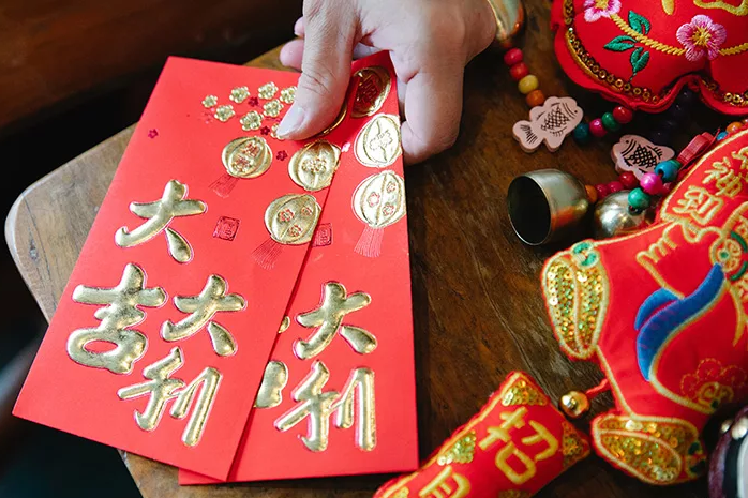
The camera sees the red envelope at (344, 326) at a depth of 31.2 cm.
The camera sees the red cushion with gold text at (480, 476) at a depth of 27.5 cm.
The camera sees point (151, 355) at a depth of 31.1 cm.
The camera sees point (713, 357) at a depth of 27.5 cm.
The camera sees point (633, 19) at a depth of 32.2 cm.
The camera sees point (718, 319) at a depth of 27.6 cm.
